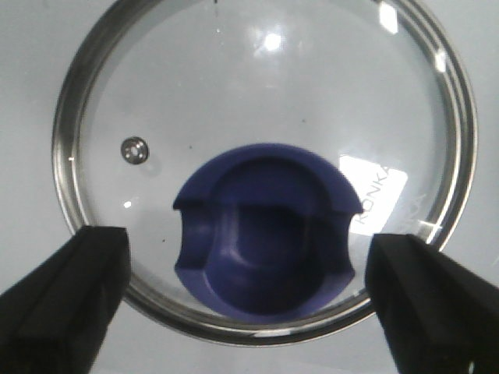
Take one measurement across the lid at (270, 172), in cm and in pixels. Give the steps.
Physical span ≈ 17.7 cm
Opposite edges: (54, 172), (472, 172)
Span in the image = 472 - 54 = 418 px
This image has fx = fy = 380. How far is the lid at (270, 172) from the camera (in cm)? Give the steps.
Distance from the camera = focal length · physical span / span in the image = 380 · 17.7 / 418 = 16.1 cm
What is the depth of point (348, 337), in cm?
20.0
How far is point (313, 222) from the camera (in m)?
0.120
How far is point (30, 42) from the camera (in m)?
0.150
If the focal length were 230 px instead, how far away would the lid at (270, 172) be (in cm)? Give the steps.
Distance from the camera = focal length · physical span / span in the image = 230 · 17.7 / 418 = 9.7 cm
